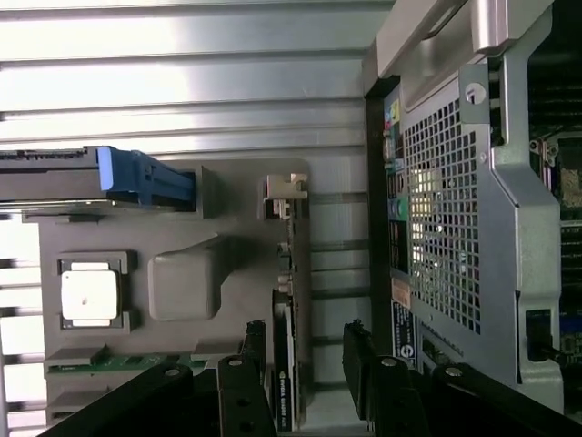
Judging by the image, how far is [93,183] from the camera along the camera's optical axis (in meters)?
0.139

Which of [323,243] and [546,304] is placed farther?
[323,243]

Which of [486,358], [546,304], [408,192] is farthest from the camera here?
[408,192]

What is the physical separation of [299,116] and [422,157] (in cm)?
11.9

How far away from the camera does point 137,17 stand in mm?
290

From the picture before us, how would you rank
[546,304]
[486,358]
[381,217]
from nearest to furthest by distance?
[546,304] → [486,358] → [381,217]

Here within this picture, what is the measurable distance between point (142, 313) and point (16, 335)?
0.111 metres

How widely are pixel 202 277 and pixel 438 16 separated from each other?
0.519ft

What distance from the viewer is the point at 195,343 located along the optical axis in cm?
29.3

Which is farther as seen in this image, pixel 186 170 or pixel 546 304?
pixel 186 170

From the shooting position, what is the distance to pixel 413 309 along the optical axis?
9.42 inches

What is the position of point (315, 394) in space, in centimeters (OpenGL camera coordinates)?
(2.1, -14.6, -30.3)

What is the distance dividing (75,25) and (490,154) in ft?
1.064

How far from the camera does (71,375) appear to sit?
0.264 meters

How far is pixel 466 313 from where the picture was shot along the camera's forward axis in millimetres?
172

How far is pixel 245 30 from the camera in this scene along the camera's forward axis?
29.1 cm

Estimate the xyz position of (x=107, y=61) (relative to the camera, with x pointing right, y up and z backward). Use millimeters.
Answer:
(-150, 132, -291)

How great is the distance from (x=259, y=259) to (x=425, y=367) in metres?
0.156

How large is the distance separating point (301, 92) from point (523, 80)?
0.179m

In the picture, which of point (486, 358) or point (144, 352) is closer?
point (486, 358)

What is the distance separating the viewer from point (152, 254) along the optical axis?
0.289 meters

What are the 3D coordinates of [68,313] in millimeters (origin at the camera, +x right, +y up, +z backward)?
(-170, -70, -272)

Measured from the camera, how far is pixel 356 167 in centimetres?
29.8
